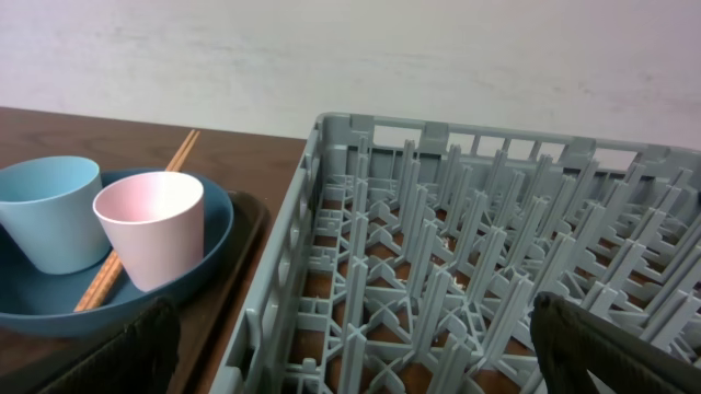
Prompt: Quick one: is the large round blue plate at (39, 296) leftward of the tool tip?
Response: Yes

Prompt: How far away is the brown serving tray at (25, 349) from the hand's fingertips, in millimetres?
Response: ~286 millimetres

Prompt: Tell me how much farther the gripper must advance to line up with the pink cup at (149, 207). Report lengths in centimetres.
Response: ~19.9 centimetres

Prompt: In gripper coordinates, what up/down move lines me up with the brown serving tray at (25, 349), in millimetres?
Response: 133 millimetres down

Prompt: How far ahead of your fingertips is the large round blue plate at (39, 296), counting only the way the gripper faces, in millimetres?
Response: ~153 millimetres

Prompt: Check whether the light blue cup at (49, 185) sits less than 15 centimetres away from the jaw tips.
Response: No

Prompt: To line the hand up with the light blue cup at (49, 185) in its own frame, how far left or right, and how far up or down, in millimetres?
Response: 258 millimetres to the left, then 47 millimetres down

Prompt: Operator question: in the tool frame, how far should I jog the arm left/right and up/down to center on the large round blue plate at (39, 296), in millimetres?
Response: 251 millimetres to the left, then 122 millimetres down

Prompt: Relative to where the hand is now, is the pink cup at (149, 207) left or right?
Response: Left

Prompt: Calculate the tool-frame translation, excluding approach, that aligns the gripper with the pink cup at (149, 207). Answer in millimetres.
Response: 171 millimetres to the left, then 64 millimetres down

